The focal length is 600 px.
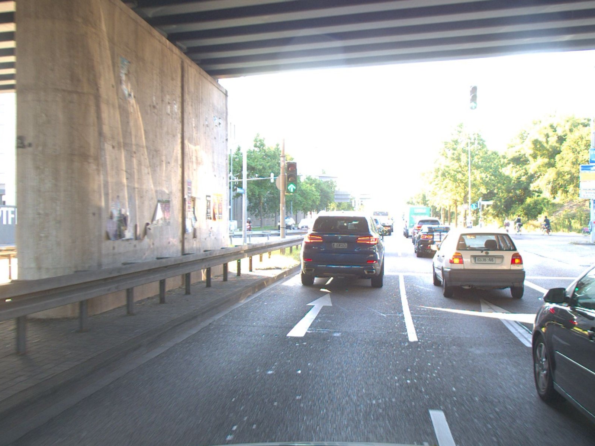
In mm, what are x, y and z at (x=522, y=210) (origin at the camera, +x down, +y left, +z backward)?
(-1453, -26768, -71501)

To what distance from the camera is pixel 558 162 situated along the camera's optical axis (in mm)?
64260

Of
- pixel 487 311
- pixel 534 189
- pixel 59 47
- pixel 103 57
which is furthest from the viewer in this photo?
pixel 534 189

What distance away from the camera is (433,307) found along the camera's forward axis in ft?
36.5

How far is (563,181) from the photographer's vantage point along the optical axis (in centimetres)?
6296

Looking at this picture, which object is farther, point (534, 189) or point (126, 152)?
point (534, 189)

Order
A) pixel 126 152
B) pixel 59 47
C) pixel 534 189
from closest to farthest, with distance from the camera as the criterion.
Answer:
pixel 59 47 → pixel 126 152 → pixel 534 189

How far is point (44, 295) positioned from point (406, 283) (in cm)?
1091

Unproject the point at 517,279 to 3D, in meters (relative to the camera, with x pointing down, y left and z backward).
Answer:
(1.07, -4.33, -11.87)

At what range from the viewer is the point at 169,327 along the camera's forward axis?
7.86 metres

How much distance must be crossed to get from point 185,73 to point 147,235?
154 inches

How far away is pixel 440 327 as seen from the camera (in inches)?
351

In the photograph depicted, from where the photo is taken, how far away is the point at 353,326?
8975 millimetres

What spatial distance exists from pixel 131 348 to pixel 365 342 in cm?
299

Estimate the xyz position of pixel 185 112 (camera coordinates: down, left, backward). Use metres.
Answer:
(-2.22, 2.38, -12.68)

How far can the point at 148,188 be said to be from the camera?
10.6 m

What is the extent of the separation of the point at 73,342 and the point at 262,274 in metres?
9.25

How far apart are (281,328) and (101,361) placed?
10.5 ft

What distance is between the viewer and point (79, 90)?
8.48 metres

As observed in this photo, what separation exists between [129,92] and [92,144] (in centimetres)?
159

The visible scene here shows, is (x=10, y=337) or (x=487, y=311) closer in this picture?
(x=10, y=337)

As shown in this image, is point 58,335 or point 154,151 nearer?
point 58,335

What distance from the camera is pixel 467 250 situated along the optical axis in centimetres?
1208
